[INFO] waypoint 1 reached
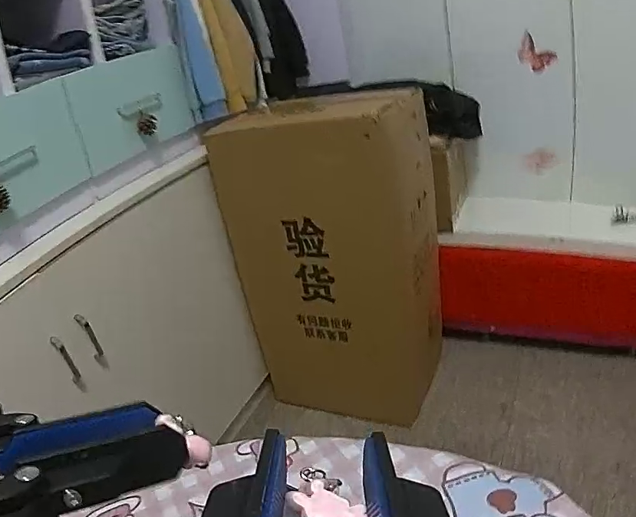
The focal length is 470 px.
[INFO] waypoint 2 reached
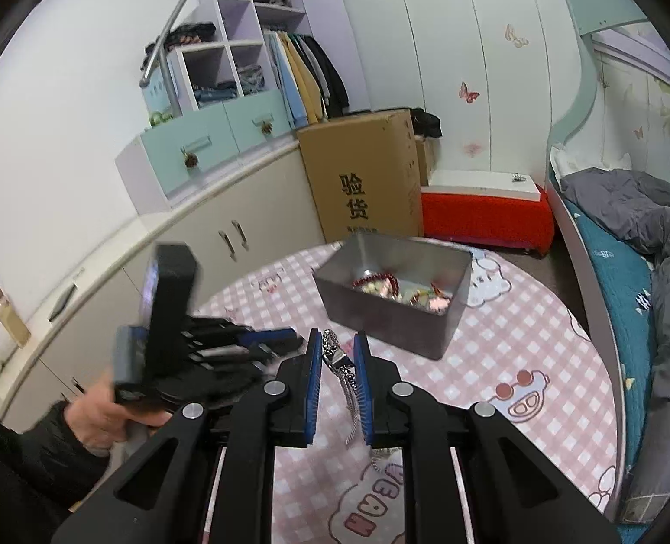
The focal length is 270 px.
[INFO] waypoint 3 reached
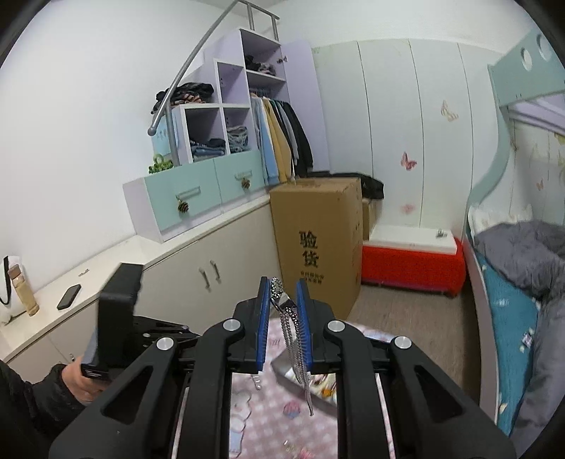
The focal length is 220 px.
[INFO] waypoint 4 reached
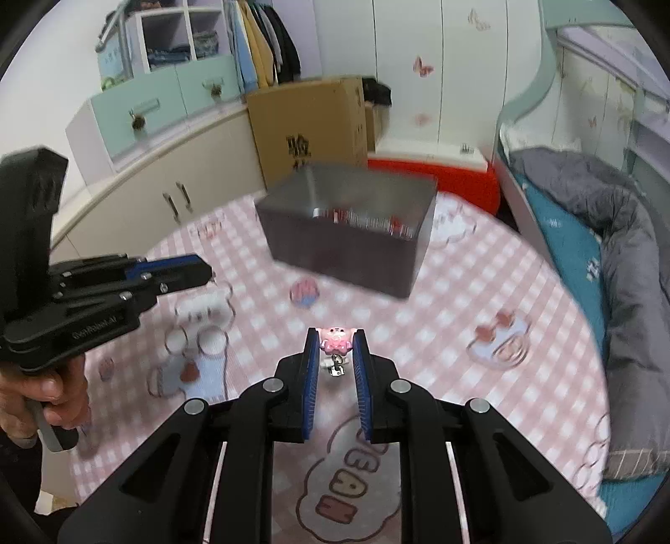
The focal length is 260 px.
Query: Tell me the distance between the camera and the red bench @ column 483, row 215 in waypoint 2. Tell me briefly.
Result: 49.0 inches.
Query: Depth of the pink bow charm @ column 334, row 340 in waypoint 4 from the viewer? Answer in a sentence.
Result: It's roughly 5.2 inches from the lens.
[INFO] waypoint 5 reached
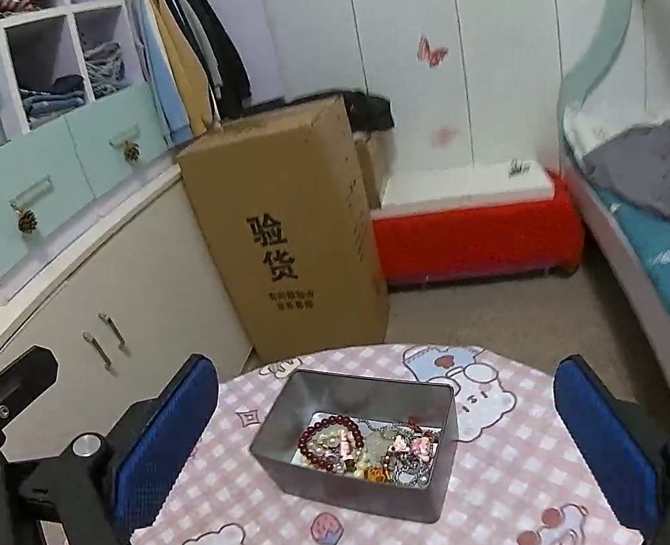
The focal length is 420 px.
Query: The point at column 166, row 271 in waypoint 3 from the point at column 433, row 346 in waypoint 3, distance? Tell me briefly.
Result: 55.8 inches or so.
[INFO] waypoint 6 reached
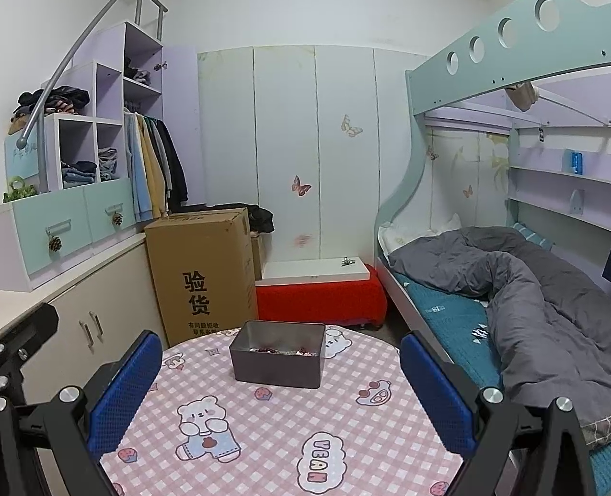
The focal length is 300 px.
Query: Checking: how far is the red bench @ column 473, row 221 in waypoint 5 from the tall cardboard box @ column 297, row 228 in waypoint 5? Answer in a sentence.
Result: It comes to 25.4 inches.
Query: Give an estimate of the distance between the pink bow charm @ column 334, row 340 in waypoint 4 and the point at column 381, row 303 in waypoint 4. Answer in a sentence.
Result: It comes to 3.6 inches.
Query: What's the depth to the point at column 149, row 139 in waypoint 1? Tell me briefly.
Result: Somewhere near 42.4 inches.
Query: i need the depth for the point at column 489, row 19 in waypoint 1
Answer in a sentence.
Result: The depth is 50.7 inches.
